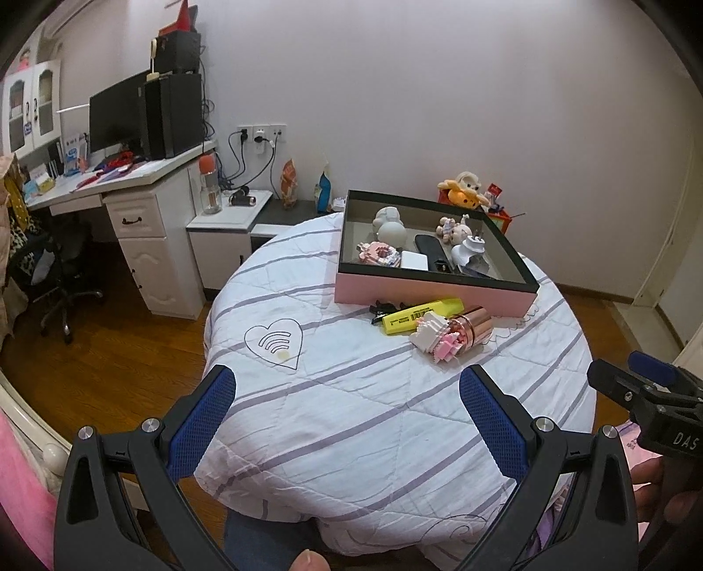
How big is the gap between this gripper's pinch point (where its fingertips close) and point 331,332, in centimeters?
16.9

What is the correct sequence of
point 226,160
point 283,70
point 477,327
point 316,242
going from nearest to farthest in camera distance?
point 477,327 → point 316,242 → point 283,70 → point 226,160

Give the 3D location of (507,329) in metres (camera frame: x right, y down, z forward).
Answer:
(0.221, 0.055, 0.321)

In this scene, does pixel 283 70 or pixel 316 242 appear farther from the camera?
pixel 283 70

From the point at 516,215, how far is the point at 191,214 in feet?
5.592

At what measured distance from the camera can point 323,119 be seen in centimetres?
106.9

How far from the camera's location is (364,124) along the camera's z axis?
1081mm

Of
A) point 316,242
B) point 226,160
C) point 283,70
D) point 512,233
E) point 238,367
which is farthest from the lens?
point 512,233

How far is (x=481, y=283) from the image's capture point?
0.308 meters

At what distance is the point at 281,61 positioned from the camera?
0.872 metres

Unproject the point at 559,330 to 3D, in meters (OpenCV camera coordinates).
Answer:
(0.336, 0.065, 0.323)

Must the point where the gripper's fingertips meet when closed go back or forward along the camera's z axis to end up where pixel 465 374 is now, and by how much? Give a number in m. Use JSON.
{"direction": "back", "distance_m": 0.026}

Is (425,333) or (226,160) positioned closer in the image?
(425,333)

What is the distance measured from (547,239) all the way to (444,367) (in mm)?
1698

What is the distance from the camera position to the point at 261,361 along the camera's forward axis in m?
0.258

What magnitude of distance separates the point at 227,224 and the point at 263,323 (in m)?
0.876

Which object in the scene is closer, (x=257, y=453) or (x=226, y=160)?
(x=257, y=453)

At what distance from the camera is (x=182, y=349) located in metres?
1.045

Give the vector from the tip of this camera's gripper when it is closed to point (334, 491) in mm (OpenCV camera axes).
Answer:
(-8, 126, 41)

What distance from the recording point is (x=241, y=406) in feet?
0.723

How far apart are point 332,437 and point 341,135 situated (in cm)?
124.0

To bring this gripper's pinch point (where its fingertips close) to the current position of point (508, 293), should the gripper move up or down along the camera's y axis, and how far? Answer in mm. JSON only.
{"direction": "up", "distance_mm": 29}

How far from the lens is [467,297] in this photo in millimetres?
322

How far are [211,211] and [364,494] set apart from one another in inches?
46.93

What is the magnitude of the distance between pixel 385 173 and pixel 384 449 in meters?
1.258

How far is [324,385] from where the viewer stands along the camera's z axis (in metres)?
0.246

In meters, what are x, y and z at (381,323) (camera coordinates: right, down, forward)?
(0.042, 0.041, 0.315)
